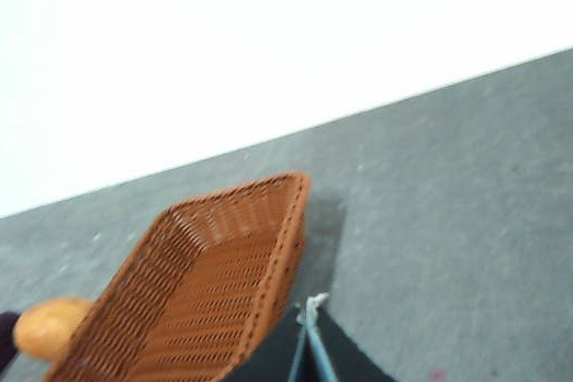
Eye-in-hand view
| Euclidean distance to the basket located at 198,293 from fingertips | 38.5cm |
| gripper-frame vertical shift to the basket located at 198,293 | 17.7cm down |
